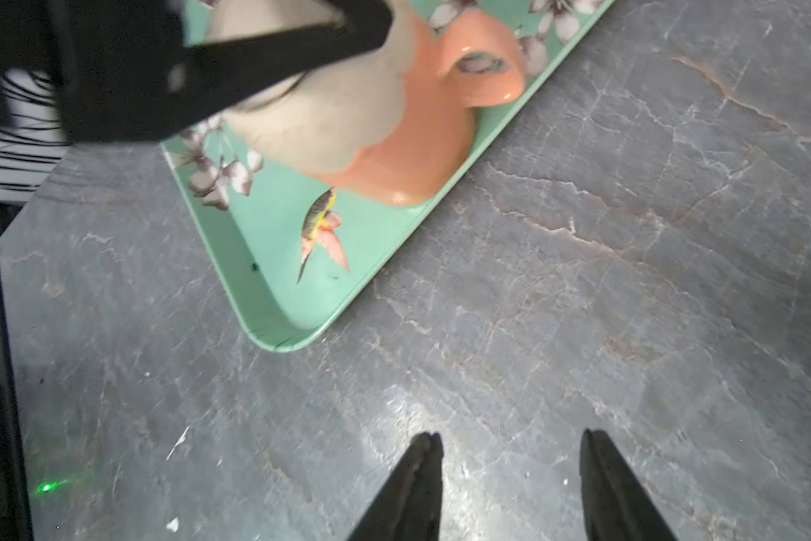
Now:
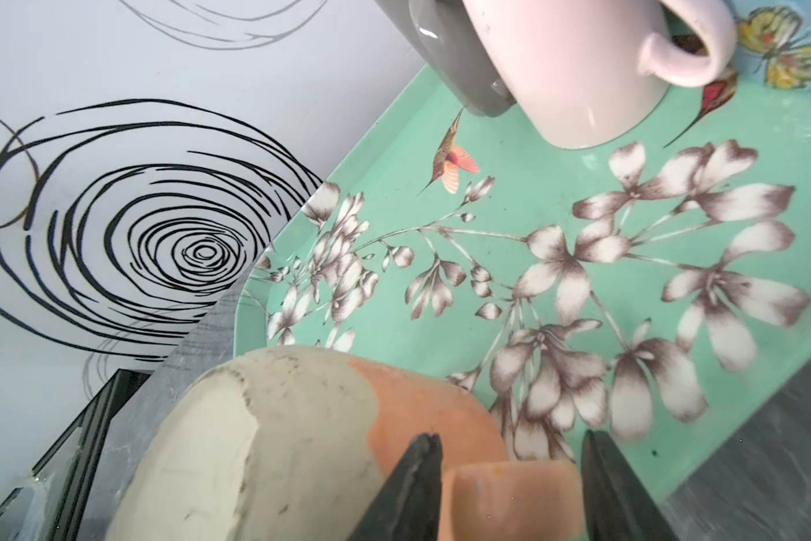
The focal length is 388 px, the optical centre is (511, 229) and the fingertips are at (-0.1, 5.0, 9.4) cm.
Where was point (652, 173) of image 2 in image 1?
out of view
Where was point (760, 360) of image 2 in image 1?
[578, 33]
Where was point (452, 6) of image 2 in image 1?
out of view
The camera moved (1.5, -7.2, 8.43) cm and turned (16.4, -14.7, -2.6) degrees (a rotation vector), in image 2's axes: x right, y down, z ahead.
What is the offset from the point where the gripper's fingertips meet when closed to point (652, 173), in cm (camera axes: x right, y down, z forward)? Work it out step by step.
Match in image 1: out of view, so can't triangulate
Depth by eye ≈ 17.1 cm
Right of the camera ≈ 6.3 cm
Down from the camera ≈ -2.3 cm
From the fingertips = (right, down, depth) - fingertips = (6.3, -2.3, 17.1) - (-0.1, 5.0, 9.4) = (6.4, -7.3, 7.7) cm
Between the fingers? no
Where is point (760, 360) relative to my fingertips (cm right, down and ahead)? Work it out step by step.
Match in image 1: (578, 33)
Lens distortion: small, but non-square pixels can throw off triangulation
Depth by eye ≈ 12.1 cm
Right of the camera ≈ 7.8 cm
Down from the camera ≈ 3.8 cm
From the fingertips = (right, down, depth) - fingertips = (7.8, 3.8, 12.1) - (-0.1, 5.0, 9.4) = (7.9, -1.2, 2.7) cm
Between the fingers? no
